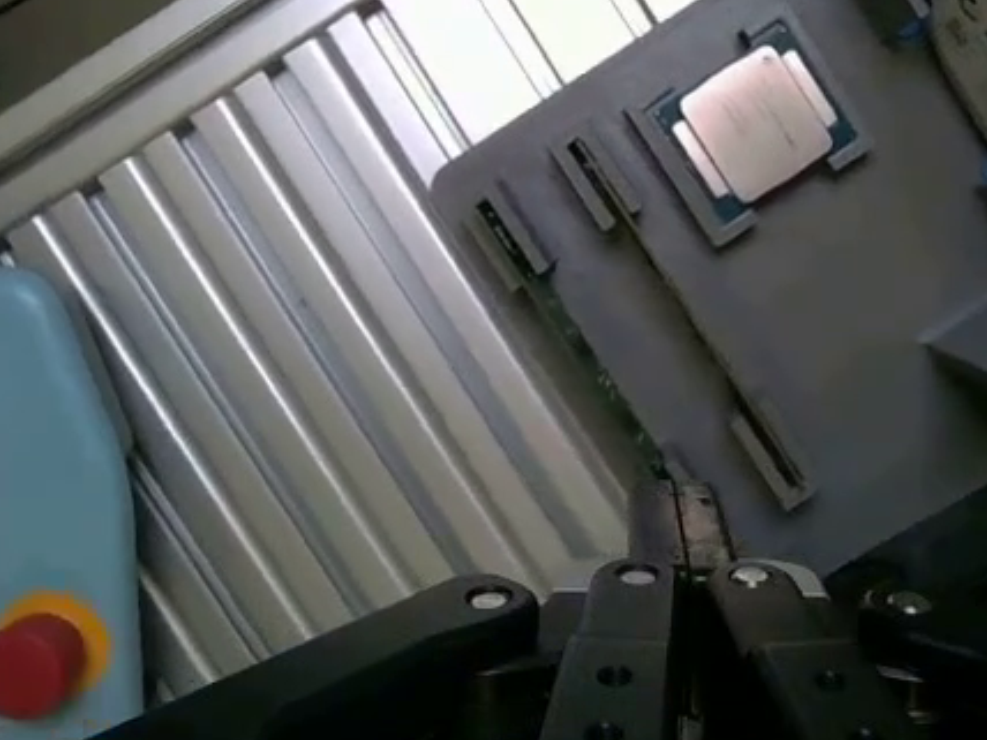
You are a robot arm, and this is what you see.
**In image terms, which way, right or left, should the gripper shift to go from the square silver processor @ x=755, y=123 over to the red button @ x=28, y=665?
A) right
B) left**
B)

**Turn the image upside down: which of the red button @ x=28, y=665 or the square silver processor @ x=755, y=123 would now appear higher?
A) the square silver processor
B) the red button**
B)

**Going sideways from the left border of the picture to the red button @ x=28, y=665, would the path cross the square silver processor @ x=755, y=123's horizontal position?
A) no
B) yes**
A)

